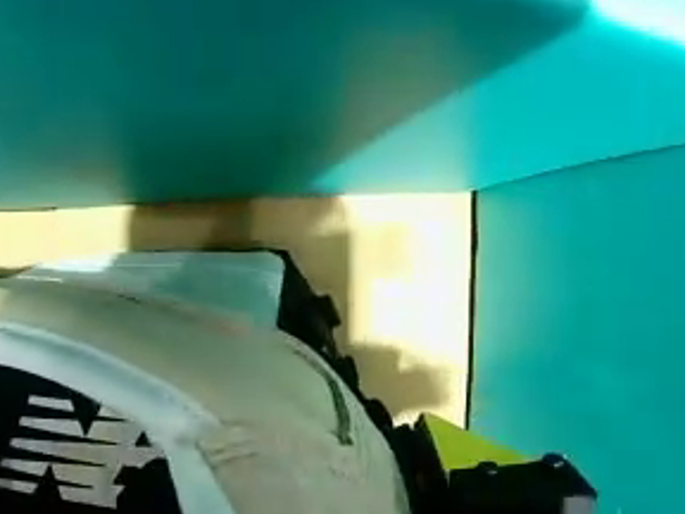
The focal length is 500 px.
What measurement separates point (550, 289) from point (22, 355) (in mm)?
134

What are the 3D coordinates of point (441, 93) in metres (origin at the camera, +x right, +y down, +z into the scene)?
(0.013, -0.021, 0.063)

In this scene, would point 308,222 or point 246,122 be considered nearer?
point 246,122

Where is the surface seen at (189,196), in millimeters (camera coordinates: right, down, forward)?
(-45, -18, 144)

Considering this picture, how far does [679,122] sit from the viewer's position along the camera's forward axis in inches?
2.79

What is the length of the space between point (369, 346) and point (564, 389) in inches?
2.74

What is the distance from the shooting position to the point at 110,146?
0.259 ft

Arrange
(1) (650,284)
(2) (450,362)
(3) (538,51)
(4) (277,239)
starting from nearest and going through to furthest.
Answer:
(3) (538,51), (1) (650,284), (4) (277,239), (2) (450,362)

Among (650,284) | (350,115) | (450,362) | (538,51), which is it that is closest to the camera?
(538,51)

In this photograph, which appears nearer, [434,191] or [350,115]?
[350,115]

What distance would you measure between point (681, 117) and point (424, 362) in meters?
0.132

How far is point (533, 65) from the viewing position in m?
0.051

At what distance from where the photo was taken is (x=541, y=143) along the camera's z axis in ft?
0.312

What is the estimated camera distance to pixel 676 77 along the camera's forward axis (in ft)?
0.163

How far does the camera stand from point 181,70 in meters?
0.050

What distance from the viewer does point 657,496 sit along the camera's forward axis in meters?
0.095

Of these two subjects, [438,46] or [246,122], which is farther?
[246,122]

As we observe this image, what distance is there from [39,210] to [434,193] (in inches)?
5.34

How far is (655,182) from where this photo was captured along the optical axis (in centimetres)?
9.8

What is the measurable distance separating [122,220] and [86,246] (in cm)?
1.5

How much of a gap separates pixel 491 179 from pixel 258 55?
11.3 cm

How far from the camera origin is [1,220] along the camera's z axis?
0.455 ft

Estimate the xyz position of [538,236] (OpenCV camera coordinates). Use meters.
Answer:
(0.059, -0.006, 0.144)
